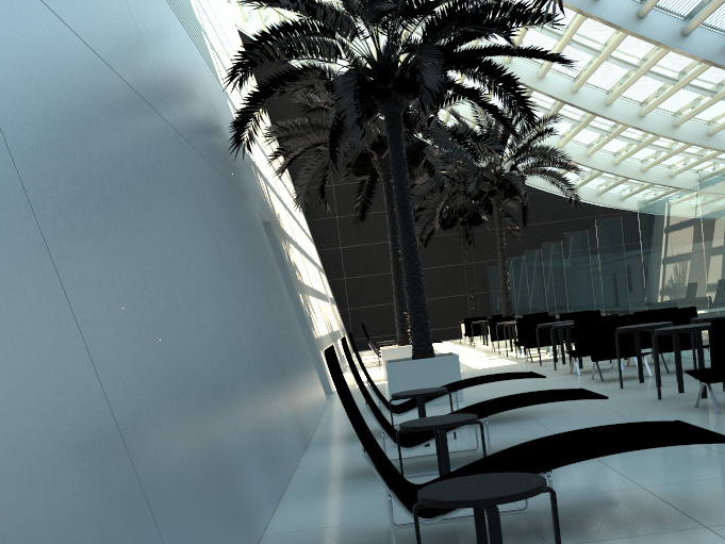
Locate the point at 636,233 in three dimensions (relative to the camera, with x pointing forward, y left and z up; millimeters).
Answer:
(17367, -5082, 698)

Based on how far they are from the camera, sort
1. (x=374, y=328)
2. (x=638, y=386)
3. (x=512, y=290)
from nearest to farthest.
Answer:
(x=638, y=386) → (x=512, y=290) → (x=374, y=328)

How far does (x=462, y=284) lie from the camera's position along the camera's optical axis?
3778 cm

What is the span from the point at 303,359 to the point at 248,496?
25.2 ft

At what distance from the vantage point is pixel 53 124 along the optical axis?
464cm

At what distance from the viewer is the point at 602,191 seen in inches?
1439

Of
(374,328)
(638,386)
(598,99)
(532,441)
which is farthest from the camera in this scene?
(374,328)

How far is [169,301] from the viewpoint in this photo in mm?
5700

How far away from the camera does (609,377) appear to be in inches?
527

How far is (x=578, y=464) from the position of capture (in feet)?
22.3

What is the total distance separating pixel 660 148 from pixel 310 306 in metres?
14.0

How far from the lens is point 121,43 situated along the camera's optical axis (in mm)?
7709

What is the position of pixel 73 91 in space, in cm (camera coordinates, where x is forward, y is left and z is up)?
(535, 157, 97)

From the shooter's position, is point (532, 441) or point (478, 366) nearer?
point (532, 441)

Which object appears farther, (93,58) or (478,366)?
(478,366)

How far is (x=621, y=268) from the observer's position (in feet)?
59.8

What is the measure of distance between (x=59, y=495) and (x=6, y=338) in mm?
530

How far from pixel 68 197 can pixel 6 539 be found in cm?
225

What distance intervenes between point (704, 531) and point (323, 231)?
33.7m

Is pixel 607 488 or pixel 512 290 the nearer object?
pixel 607 488

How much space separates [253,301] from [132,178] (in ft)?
13.3

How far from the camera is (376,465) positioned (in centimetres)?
459

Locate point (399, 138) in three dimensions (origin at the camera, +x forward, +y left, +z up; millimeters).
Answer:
(13251, -523, 1801)
